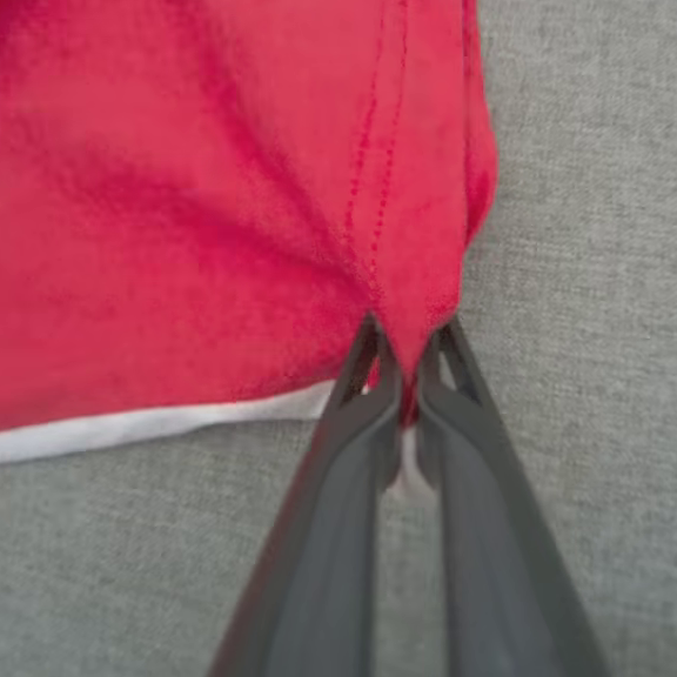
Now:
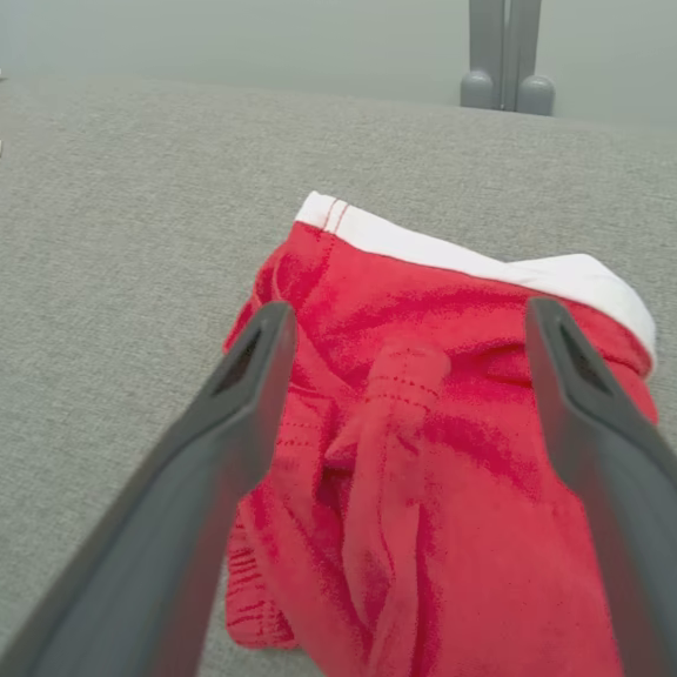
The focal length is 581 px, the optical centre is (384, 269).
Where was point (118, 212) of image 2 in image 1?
out of view
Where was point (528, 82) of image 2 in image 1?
out of view
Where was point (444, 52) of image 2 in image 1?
out of view
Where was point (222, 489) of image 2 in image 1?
on the gripper
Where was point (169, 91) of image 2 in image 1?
out of view
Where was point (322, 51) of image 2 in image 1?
out of view
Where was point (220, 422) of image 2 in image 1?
on the gripper
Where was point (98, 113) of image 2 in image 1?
out of view
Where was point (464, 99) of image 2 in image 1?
out of view
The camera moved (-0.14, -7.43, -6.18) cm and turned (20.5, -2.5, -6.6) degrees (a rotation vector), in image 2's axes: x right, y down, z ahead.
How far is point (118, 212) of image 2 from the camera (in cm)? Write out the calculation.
Same point in image 1: out of view, so can't triangulate
Depth ≈ 33.4 cm
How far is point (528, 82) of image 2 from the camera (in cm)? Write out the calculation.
Same point in image 1: out of view, so can't triangulate
Depth ≈ 66.1 cm
